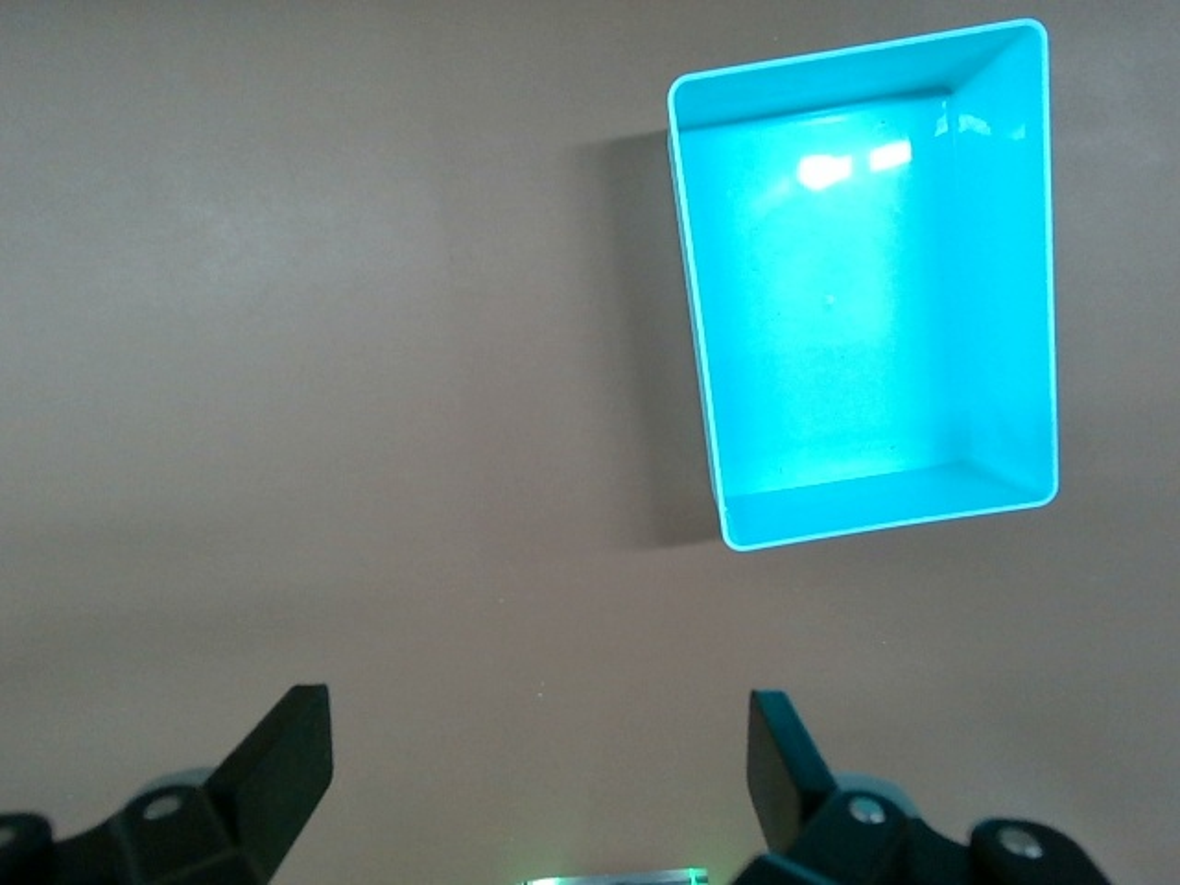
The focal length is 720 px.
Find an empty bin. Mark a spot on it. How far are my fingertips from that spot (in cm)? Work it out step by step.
Where the fingertips would meet: at (547, 705), depth: about 16.4 cm
Empty bin: at (1005, 257), depth: about 51.5 cm
Forward = object depth - fingertip depth = 51.5 - 16.4 = 35.1 cm
Right of the fingertips: about 31.0 cm
Down from the fingertips: about -19.7 cm
Distance = sqrt(forward^2 + right^2 + down^2) = sqrt(35.1^2 + 31.0^2 + (-19.7)^2) = 50.8 cm
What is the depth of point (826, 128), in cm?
54.8
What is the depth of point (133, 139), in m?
0.548
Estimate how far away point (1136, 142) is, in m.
0.548
